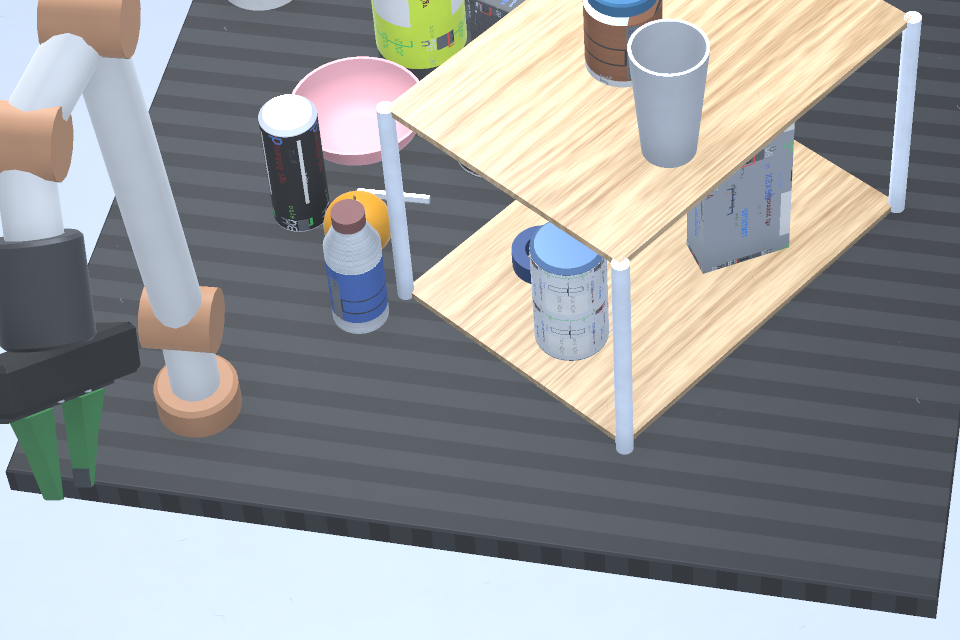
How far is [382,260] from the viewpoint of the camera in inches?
95.99

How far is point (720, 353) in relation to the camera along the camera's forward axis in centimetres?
243.3

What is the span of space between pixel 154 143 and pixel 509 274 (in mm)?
480

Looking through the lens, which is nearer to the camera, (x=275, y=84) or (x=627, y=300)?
(x=627, y=300)

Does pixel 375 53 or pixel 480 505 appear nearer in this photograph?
pixel 480 505

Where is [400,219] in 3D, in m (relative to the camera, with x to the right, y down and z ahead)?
(-0.070, -0.088, 2.422)

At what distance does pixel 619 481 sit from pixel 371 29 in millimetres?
612

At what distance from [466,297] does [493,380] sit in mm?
95

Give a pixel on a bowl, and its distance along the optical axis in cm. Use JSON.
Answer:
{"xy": [354, 106], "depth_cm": 265.8}

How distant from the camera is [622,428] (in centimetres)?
234.8

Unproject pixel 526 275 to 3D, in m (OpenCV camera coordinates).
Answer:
(0.042, -0.040, 2.492)

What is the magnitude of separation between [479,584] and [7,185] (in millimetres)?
1559

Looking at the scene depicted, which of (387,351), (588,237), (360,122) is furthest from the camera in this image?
(360,122)

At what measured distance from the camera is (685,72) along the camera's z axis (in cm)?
217.2

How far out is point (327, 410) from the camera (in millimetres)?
2425

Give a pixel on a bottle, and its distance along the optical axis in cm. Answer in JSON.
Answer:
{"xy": [355, 270], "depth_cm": 241.5}

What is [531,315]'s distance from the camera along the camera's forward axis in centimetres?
247.4

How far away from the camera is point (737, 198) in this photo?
7.984 feet

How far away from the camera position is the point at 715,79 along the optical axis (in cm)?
232.7
